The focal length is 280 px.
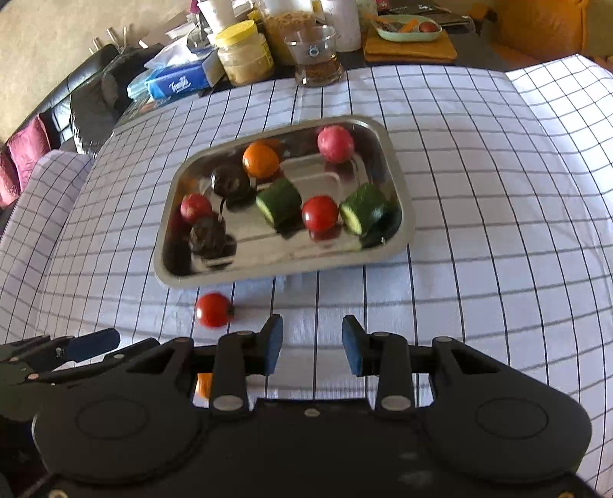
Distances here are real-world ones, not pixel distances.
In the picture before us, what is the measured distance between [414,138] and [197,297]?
305 mm

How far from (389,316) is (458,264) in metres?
0.080

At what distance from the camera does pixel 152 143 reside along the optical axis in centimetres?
43.7

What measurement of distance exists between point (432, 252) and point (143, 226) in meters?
0.354

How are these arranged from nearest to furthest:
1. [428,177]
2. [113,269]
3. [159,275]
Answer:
[159,275]
[428,177]
[113,269]

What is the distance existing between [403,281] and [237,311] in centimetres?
15.3

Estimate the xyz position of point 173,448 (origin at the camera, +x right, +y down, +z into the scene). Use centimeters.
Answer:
(-2.6, 3.6, 3.8)

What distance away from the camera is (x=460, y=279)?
22.9 centimetres

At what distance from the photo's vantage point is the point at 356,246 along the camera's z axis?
26.3cm

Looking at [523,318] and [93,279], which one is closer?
[523,318]

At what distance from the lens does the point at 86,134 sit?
1.934ft

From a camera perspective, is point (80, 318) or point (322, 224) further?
point (80, 318)

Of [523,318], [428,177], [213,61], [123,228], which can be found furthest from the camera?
[213,61]

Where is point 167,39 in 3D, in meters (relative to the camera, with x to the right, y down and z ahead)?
(-0.628, -0.907, 0.847)

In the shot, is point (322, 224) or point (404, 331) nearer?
point (404, 331)

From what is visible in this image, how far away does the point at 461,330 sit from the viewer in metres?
0.209

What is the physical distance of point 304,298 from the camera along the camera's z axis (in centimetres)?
25.1

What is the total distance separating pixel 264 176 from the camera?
30.9cm

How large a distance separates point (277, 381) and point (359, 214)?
15.8cm

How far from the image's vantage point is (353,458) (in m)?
0.041

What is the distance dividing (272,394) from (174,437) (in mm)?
194

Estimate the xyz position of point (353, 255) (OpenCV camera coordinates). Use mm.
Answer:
(31, 3, 224)

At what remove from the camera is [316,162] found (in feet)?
1.051
